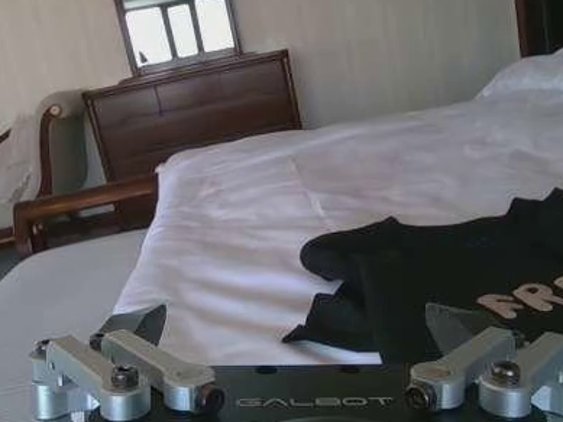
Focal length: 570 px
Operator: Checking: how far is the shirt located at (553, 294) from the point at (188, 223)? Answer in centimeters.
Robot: 65.9 cm
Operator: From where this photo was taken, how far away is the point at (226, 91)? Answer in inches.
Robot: 123.0 in
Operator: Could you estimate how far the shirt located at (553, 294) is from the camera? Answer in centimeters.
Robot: 51.1 cm
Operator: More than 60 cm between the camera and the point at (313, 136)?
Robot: yes
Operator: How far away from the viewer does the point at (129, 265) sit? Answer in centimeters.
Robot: 137.0 cm
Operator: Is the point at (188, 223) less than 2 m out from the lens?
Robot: yes
